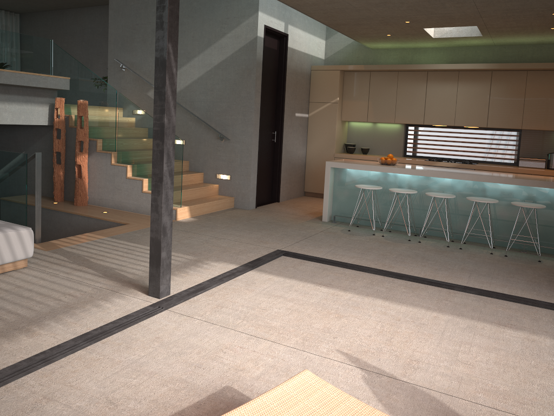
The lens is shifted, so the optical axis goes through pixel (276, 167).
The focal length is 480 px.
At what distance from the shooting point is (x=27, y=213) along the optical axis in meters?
7.39

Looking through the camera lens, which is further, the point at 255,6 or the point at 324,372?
the point at 255,6

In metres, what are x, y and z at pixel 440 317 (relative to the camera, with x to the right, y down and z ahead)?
(1.28, 1.17, 3.76)

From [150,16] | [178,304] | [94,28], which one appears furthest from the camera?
[94,28]

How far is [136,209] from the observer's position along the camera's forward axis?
7.04 metres

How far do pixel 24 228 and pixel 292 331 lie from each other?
2612 millimetres

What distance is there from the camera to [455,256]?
218 inches

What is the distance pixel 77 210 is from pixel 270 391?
5732 mm

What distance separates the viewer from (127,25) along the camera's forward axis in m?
8.81

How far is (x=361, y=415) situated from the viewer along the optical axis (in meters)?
1.96

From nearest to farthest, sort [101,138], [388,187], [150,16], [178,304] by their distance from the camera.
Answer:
[178,304] → [388,187] → [101,138] → [150,16]

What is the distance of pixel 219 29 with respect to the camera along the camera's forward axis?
25.7ft

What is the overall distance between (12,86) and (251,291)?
17.2 feet

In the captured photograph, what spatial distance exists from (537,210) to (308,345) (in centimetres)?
415

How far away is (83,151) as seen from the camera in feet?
23.9

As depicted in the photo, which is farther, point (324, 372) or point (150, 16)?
point (150, 16)

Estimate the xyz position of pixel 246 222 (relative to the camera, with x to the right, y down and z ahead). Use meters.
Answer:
(-0.43, 0.78, 6.77)

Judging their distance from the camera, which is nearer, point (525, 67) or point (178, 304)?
point (178, 304)

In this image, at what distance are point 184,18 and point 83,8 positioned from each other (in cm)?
647

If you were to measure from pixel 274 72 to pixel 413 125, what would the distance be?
9.56ft

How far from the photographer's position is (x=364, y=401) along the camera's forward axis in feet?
8.36

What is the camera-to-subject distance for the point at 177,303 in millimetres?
3722

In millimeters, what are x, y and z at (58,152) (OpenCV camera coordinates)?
(-3558, -250, 7792)
